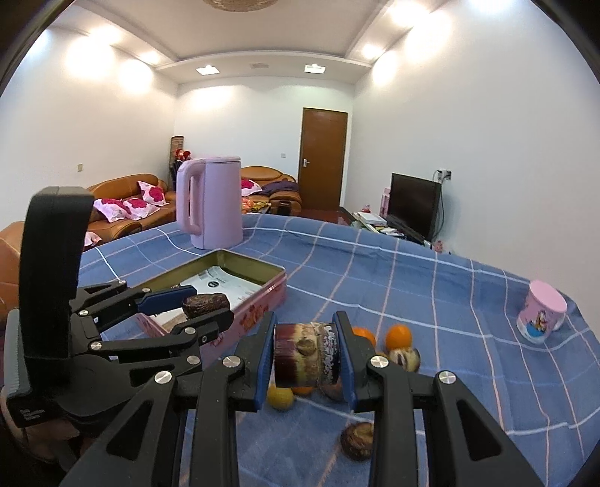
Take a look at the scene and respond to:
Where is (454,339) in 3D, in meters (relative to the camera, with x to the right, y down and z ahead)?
(0.222, 0.119, 0.268)

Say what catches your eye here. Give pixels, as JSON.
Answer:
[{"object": "pink cartoon mug", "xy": [542, 317]}]

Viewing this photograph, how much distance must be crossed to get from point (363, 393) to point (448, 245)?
5.694 feet

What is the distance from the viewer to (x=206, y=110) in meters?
3.516

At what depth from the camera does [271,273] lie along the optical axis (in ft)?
1.191

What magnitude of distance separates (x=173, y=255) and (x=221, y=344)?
318mm

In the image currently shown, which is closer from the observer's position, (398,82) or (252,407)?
(252,407)

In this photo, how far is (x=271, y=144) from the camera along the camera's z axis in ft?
12.933

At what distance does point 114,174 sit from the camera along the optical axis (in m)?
2.230

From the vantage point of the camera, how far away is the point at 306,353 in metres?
0.093

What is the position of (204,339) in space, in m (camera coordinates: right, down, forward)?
(-0.065, 0.054, 0.136)

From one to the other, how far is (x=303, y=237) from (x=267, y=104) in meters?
4.281

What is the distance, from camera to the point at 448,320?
12.30 inches

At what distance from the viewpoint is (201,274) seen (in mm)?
377

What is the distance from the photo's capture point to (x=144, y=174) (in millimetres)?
2732

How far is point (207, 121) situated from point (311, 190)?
99.28 inches

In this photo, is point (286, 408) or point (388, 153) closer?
point (286, 408)

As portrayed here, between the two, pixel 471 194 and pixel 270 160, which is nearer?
pixel 471 194
